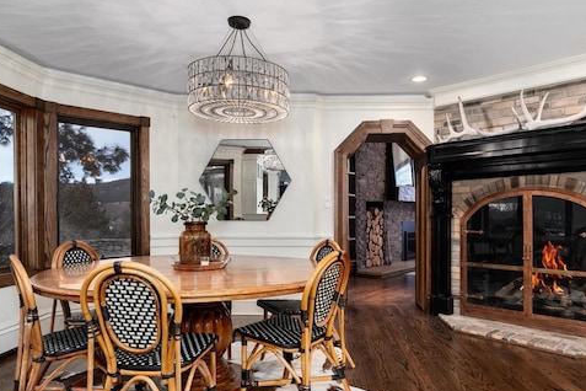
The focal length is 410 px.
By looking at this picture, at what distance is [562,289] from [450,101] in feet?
6.89

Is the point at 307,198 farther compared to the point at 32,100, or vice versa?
the point at 307,198

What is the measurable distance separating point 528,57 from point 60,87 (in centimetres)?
417

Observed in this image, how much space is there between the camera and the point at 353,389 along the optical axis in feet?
8.11

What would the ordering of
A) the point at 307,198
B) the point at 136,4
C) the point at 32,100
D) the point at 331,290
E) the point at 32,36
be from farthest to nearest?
the point at 307,198, the point at 32,100, the point at 32,36, the point at 136,4, the point at 331,290

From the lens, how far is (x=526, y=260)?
367 centimetres

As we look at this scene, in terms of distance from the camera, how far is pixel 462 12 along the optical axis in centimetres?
268

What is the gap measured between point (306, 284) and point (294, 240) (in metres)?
2.54

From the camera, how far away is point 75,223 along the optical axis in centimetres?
416

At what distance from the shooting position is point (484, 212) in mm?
4019

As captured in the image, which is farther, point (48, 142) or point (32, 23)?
point (48, 142)

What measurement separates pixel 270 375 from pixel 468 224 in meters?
2.58

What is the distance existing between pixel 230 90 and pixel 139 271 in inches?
54.0

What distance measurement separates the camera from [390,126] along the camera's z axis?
4527 millimetres

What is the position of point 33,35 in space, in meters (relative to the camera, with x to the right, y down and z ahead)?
(-1.87, -1.15, 3.18)

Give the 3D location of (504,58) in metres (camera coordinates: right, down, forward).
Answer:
(1.78, -1.15, 3.45)

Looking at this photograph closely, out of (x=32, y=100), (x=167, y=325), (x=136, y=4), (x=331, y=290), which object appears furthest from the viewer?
(x=32, y=100)

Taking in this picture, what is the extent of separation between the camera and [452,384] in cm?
252

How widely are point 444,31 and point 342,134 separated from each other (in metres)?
1.84

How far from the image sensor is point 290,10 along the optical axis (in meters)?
2.70

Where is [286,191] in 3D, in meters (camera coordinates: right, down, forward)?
(-0.06, -0.04, 4.60)

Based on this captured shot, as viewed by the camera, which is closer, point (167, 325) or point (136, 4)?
point (167, 325)

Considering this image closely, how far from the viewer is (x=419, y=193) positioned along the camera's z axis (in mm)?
4571
